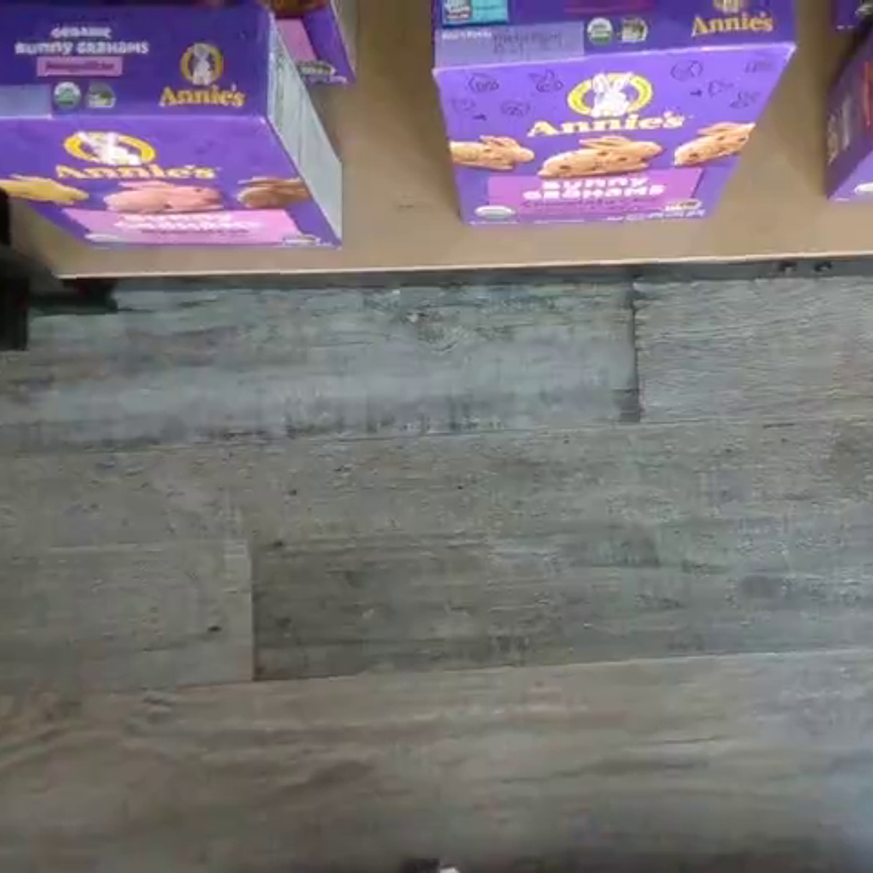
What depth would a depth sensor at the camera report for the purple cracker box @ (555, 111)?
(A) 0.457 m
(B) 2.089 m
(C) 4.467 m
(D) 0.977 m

(A) 0.457 m

